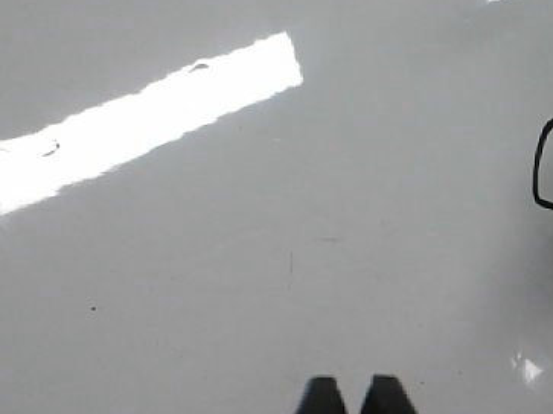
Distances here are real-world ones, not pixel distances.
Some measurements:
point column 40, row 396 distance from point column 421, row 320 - 15.7 centimeters
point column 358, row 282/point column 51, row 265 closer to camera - point column 51, row 265
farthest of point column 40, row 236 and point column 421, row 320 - point column 421, row 320
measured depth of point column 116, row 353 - 27.8 centimeters
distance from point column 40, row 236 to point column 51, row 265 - 1.1 centimeters
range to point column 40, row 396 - 26.6 centimeters
